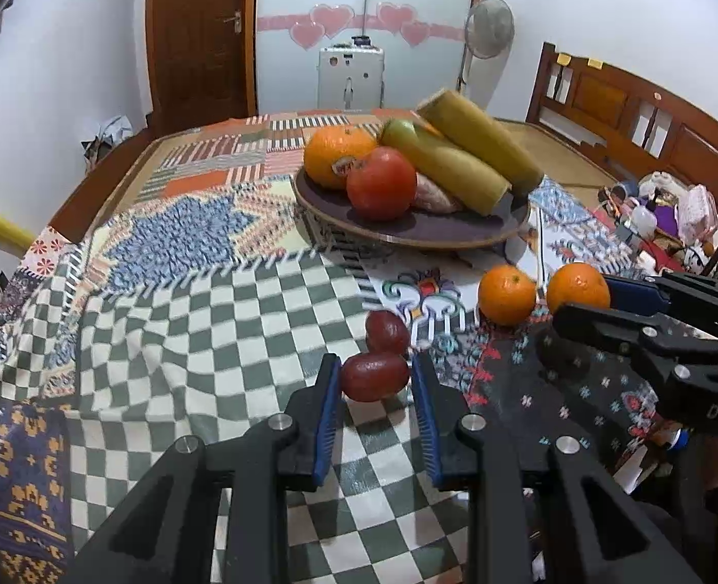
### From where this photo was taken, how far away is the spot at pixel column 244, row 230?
I'd estimate 230 millimeters.

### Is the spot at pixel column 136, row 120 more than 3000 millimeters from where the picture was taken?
no

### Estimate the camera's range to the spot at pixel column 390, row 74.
Approximately 1758 millimeters.

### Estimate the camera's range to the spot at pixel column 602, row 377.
I'd estimate 134 millimeters.

